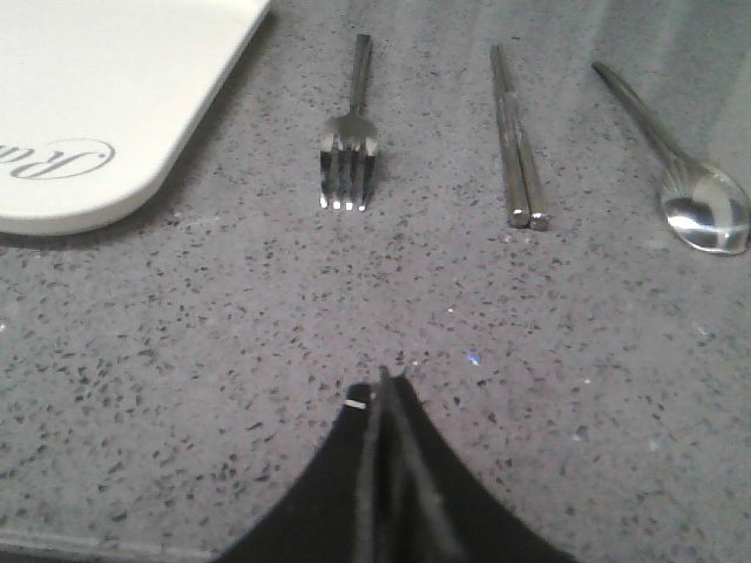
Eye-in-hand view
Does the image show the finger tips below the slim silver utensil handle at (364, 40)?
Yes.
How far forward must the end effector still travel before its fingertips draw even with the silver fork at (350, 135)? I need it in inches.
Approx. 5.5 inches.
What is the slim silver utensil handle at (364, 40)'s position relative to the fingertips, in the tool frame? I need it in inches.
0.4 inches to the left, 3.0 inches up and 11.0 inches forward, relative to the hand.
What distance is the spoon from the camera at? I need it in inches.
The camera is 9.4 inches from the spoon.
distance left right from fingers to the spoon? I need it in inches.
Roughly 5.2 inches to the right for the spoon.
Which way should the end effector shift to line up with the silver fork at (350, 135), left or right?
I'd say left.
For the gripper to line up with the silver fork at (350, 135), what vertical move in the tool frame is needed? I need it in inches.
A correction of 1.5 inches up.
